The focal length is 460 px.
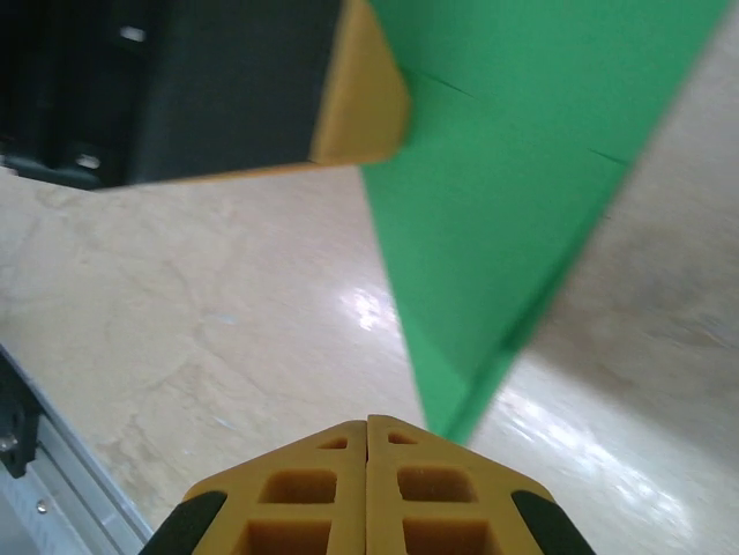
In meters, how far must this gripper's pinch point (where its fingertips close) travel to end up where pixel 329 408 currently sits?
0.07

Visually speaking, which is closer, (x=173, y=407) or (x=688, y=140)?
(x=688, y=140)

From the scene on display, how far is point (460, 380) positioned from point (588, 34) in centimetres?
9.3

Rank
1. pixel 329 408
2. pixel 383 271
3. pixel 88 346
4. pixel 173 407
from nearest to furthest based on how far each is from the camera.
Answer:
pixel 383 271 < pixel 329 408 < pixel 173 407 < pixel 88 346

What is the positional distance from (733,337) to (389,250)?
0.280 ft

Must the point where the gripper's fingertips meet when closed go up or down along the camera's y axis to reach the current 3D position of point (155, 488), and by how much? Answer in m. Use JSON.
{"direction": "down", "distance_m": 0.078}

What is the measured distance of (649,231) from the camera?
0.10 meters

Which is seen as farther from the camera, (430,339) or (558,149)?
(430,339)

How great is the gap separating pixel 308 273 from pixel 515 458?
8.6 centimetres

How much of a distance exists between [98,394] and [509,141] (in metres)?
0.26

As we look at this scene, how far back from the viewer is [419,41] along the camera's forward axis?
4.87 inches

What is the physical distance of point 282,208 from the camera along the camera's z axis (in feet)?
0.53

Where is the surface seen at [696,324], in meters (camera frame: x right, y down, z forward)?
(0.073, 0.011, 0.099)

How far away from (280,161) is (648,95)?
8.0 cm

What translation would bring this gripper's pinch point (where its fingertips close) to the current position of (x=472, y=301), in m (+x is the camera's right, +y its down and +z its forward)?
(0.029, -0.027, 0.032)

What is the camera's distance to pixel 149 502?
241mm

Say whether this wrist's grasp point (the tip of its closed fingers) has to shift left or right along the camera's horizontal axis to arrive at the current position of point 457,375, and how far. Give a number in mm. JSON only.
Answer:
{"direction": "right", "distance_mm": 26}

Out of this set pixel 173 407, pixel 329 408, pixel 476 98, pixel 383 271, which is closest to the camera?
pixel 476 98

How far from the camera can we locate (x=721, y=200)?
0.09 meters

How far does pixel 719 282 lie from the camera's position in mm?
96

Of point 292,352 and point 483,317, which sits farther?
point 292,352

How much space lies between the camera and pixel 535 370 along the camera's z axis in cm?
11.9

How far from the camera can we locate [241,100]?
0.09 meters

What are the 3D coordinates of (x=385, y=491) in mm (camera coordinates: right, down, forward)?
(3, 31, 64)

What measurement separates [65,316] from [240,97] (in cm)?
24.1

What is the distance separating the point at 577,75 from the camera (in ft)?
0.34

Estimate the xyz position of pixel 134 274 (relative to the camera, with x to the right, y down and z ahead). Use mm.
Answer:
(-112, 0, 217)
